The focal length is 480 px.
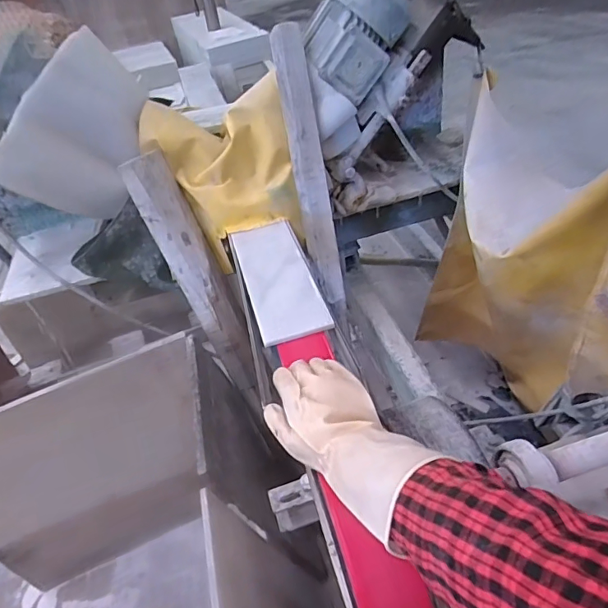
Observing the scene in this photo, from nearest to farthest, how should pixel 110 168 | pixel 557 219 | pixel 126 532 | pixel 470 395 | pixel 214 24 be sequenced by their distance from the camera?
pixel 557 219 → pixel 110 168 → pixel 126 532 → pixel 470 395 → pixel 214 24

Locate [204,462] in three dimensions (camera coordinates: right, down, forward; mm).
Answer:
(-154, 246, 746)

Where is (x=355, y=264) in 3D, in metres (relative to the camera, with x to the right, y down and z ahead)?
(0.128, -0.099, 1.204)

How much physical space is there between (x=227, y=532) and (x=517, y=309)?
649mm

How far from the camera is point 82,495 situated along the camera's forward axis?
1.071 metres

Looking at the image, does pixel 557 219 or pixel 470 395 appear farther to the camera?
pixel 470 395

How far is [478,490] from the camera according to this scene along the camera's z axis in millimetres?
316

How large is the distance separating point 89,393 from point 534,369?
0.915 metres

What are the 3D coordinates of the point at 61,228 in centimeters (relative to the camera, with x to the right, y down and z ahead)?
(-56.0, -17.5, 111.4)

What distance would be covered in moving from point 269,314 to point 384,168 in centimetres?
54.7

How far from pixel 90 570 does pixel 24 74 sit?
1130mm

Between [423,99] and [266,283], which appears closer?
[266,283]

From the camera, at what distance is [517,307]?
2.989 feet

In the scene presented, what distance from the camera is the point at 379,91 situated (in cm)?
91.5

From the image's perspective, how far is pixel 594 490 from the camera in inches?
32.72

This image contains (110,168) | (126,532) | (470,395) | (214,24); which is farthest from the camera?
(214,24)

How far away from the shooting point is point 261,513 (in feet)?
2.981

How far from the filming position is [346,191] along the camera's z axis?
1.001m

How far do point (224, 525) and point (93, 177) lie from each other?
62.5 centimetres

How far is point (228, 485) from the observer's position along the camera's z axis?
0.844m

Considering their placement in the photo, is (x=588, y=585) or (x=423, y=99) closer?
(x=588, y=585)

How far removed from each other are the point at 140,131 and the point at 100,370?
44.8 cm

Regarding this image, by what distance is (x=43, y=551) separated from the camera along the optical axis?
3.684 ft
